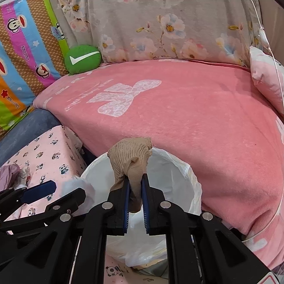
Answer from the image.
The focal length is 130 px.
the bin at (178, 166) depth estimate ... 26.6 cm
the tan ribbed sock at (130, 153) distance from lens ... 13.1 cm
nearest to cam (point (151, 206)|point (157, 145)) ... Point (151, 206)
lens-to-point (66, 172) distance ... 31.5 cm
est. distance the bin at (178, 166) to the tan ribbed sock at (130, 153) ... 16.5 cm
